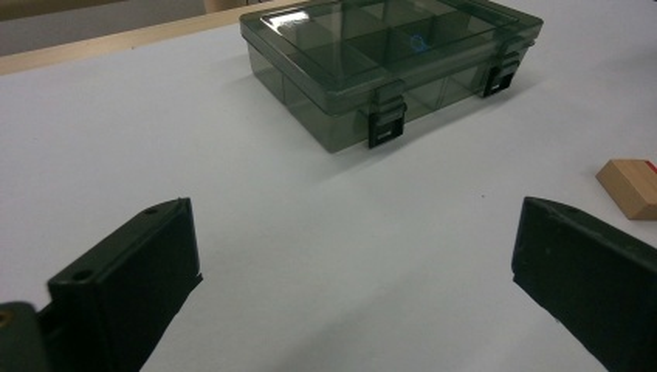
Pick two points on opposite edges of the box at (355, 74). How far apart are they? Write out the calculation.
True size ≈ 20.5 cm
Edges: (258, 79), (517, 67)
Size in the image = √((517 - 258)² + (79 - 67)²) = 259 px
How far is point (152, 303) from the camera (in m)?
0.07
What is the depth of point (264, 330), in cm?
14.1
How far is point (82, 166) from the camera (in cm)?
20.7
